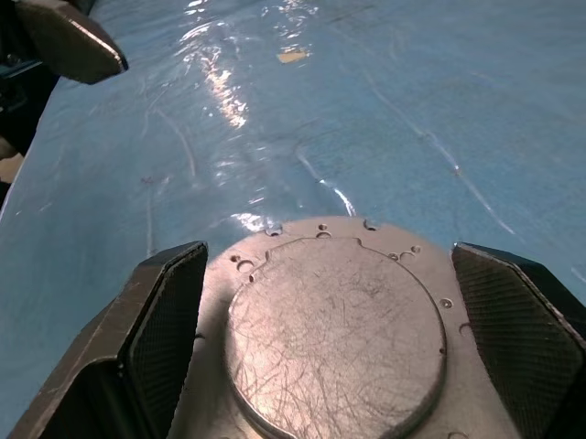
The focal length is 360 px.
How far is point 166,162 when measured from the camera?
24.7 cm

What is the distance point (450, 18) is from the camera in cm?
30.0

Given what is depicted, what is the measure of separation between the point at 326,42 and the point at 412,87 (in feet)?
0.397

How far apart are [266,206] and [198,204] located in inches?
1.68

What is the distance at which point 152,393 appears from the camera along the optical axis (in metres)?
0.065

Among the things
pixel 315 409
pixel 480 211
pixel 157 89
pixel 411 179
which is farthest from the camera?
pixel 157 89

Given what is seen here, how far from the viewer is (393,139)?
20.5cm

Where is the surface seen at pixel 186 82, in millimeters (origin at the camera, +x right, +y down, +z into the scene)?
(-94, -129, 333)

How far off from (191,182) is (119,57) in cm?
10.6

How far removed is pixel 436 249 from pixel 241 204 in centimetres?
11.6

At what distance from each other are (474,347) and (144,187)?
207 millimetres

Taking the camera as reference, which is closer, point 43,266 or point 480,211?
point 480,211

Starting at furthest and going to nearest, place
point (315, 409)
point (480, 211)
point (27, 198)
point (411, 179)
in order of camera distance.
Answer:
1. point (27, 198)
2. point (411, 179)
3. point (480, 211)
4. point (315, 409)

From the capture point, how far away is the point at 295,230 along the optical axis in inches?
4.66

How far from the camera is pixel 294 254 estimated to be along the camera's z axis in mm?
104

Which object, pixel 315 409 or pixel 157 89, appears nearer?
pixel 315 409

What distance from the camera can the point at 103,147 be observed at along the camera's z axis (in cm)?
28.5

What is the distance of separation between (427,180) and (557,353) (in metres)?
0.125

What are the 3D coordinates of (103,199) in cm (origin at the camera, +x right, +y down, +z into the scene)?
(-11.9, -1.4, 23.3)

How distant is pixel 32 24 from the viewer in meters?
0.135

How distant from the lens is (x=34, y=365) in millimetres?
155

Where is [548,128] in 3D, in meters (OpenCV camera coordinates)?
(0.133, -0.048, 0.183)

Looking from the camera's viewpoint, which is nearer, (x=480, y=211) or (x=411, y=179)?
(x=480, y=211)
